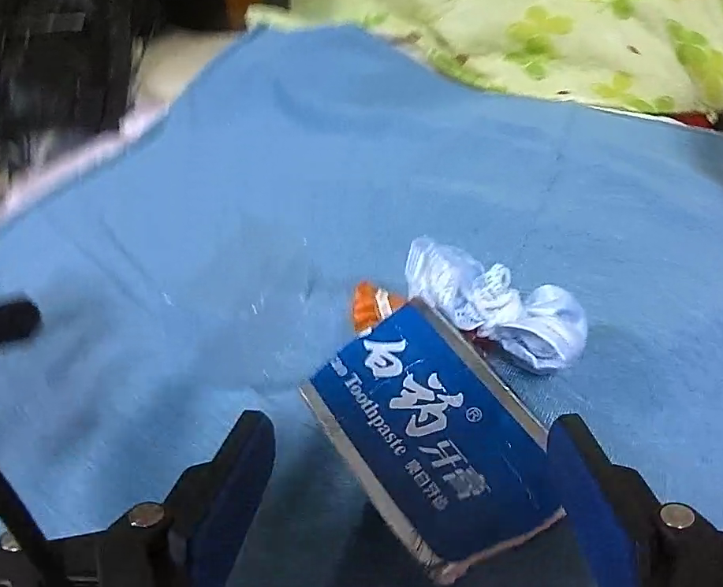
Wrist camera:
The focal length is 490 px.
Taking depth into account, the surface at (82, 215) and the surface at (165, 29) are 69 cm apart.
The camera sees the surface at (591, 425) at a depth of 17 cm.
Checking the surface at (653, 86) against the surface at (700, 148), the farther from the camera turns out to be the surface at (653, 86).
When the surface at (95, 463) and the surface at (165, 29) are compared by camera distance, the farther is the surface at (165, 29).
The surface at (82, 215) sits 40 cm from the camera.
